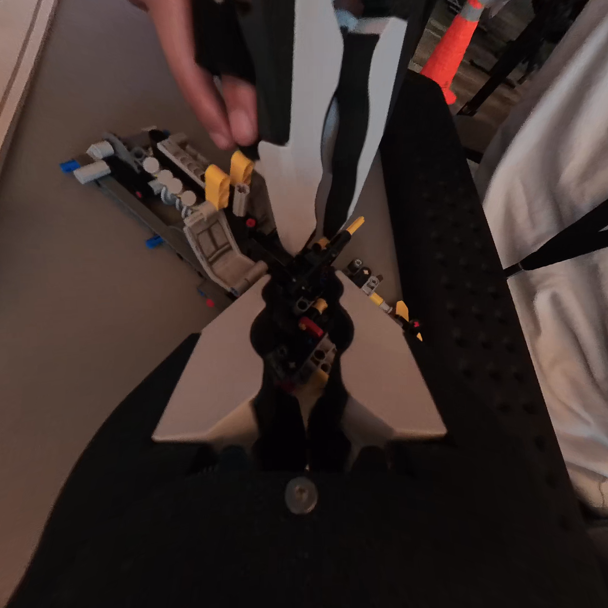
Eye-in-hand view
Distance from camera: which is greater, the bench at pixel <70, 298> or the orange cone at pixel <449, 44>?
The orange cone.
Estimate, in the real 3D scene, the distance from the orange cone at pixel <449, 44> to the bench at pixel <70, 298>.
2404mm.
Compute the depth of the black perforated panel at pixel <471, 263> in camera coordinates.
223mm.
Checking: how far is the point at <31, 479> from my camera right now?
107mm.
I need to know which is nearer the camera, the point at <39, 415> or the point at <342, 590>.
The point at <342, 590>.
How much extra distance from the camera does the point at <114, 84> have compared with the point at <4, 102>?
35mm.
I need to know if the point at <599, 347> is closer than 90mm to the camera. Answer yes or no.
No.
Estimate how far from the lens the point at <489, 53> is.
2698mm.
